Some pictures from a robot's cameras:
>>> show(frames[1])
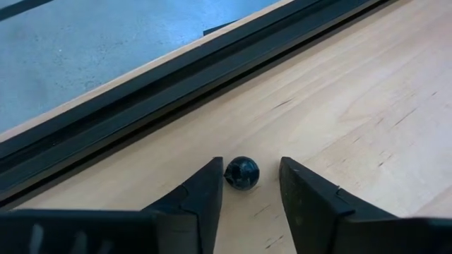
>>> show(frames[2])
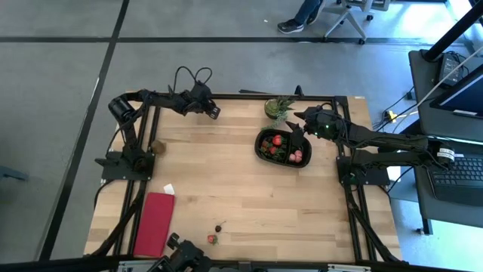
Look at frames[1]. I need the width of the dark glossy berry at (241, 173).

0.6 inches

